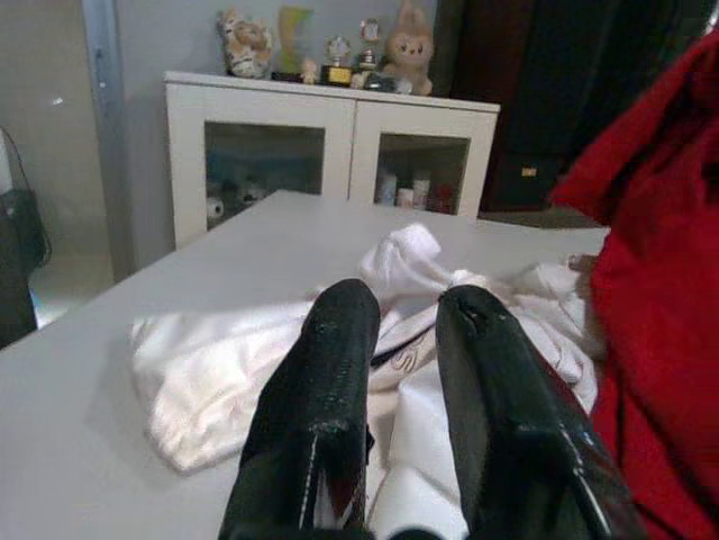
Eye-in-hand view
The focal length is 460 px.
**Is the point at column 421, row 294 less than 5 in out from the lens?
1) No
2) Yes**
1)

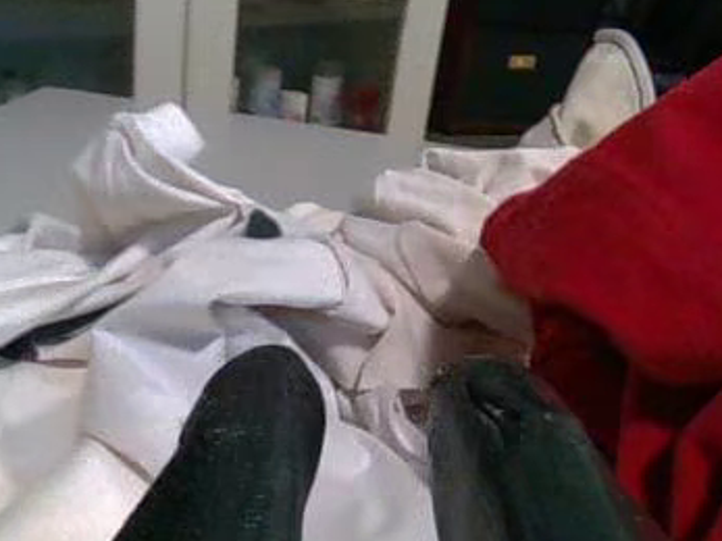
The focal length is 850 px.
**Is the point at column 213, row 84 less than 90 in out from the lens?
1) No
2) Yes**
2)

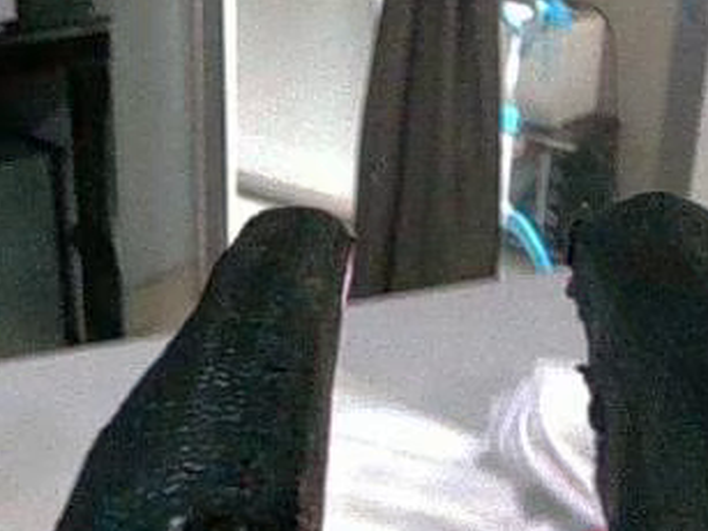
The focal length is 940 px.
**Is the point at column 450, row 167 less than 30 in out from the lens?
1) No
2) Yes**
1)

